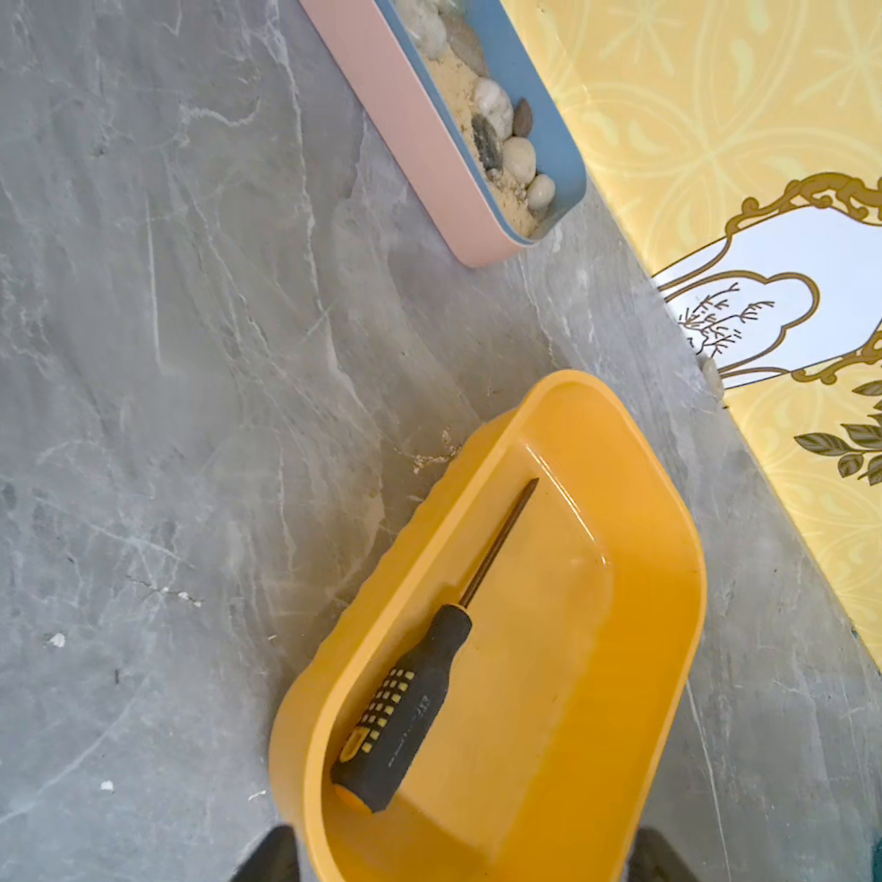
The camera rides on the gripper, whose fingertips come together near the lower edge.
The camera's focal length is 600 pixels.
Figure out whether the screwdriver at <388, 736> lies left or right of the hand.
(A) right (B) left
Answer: B
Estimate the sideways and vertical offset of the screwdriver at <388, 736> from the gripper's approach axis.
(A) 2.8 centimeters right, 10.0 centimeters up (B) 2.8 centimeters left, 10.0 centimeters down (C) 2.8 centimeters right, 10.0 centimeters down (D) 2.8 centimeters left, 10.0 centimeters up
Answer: B
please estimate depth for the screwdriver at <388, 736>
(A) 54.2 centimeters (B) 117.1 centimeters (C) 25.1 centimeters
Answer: C
